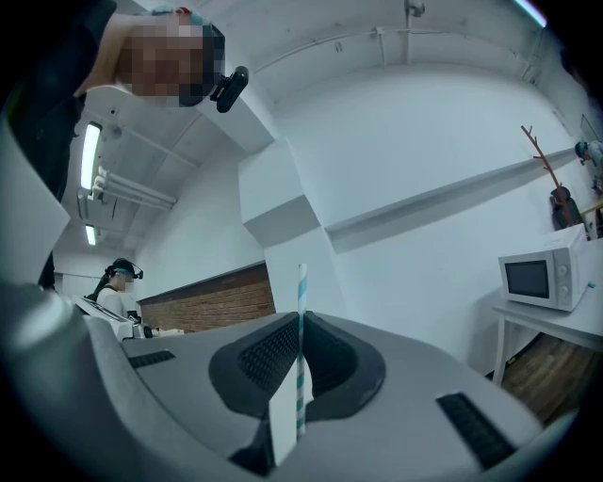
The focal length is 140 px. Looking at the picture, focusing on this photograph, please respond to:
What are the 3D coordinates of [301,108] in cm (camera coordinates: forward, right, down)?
(102.4, -2.0, -119.5)

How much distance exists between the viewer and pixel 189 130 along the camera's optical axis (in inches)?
44.66

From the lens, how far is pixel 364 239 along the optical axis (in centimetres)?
80.4

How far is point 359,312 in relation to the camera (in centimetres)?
74.4

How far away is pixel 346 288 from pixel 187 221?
1.817 m

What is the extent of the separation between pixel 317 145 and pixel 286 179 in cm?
42.5

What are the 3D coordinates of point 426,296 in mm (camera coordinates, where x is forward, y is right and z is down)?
(617, 686, 314)

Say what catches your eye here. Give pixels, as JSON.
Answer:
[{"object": "teal-and-white striped straw", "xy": [301, 315]}]

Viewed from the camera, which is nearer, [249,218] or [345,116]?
[249,218]

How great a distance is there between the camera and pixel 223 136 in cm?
139.2

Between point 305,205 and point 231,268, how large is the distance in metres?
0.753

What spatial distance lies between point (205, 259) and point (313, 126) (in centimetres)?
144.2

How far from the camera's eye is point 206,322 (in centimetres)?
121.2

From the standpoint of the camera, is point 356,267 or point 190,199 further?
point 190,199

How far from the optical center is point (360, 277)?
778 millimetres

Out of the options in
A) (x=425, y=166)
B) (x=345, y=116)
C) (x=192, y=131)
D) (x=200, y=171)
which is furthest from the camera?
(x=200, y=171)

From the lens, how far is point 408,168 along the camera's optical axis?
0.630 metres

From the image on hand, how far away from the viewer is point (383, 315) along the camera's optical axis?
2.260 feet
